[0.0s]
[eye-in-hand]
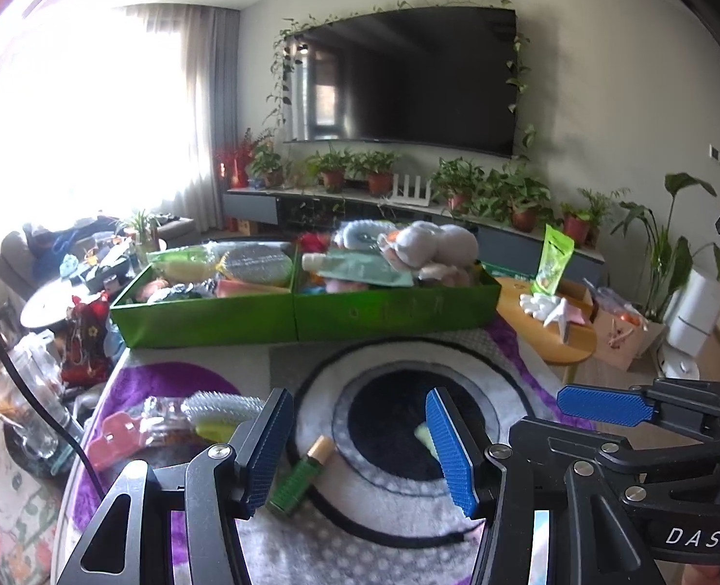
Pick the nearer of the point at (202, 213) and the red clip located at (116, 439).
the red clip located at (116, 439)

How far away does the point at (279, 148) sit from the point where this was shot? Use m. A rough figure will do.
~2.12m

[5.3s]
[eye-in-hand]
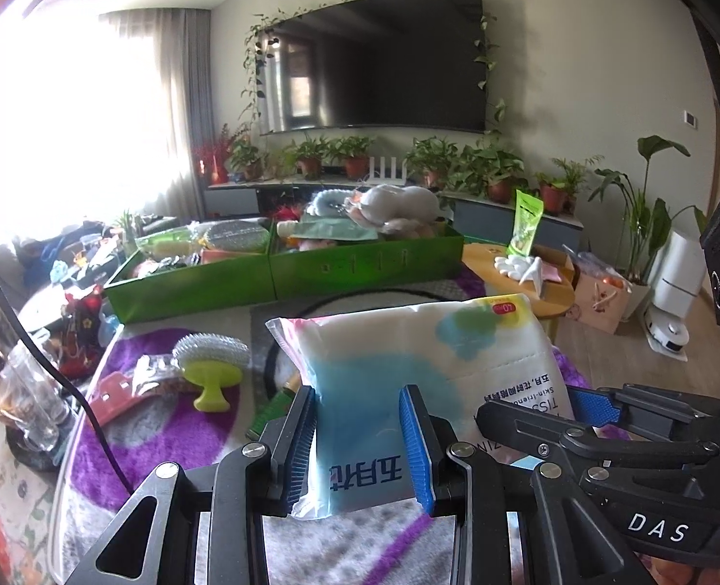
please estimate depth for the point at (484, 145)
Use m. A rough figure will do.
~1.40m

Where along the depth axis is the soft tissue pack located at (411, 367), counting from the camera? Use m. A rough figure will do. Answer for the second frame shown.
~0.13m

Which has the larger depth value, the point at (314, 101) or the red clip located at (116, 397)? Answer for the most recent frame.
the point at (314, 101)

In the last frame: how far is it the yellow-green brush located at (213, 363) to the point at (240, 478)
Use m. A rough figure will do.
~0.19m

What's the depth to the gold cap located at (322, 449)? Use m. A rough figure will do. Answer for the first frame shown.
~0.22m

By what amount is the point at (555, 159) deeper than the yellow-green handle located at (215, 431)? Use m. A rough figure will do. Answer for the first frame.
~1.03m

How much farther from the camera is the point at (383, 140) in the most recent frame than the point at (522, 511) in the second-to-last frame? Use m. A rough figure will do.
1.61m

